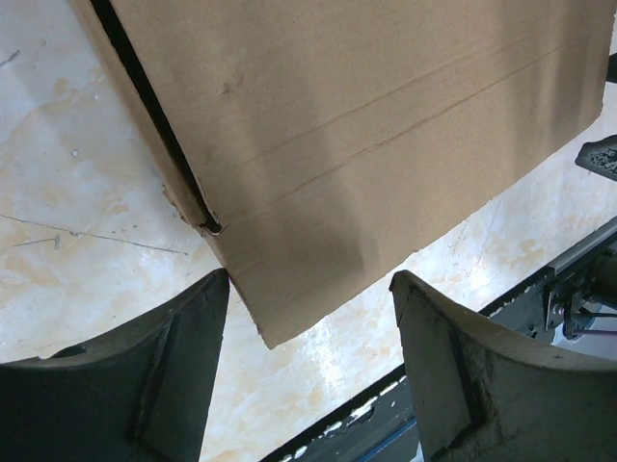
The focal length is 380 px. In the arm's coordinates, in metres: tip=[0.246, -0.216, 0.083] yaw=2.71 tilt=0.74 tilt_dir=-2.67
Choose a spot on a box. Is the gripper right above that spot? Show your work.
Box: at (335, 132)
Spot straight below the gripper: (315, 279)
Gap right in the image: about 0.006 m
Gap up in the image: about 0.057 m
Image right, in the arm's axes = (cos(yaw), sin(yaw)) = (cos(2.71), sin(2.71)) = (-0.908, 0.418)
Image up, in the arm's axes = (-sin(yaw), cos(yaw)) = (-0.418, -0.908)
Move = gap right * image right + gap up * image up = 0.006 * (-0.908, 0.418) + 0.057 * (-0.418, -0.908) = (-0.029, -0.049) m
New position = tip + move = (0.246, -0.216) + (-0.029, -0.049) = (0.217, -0.265) m
Length of the move = sqrt((-0.029)^2 + (-0.049)^2) = 0.057 m
Lined up (within 0.02 m)? 0.057 >= 0.02, so no
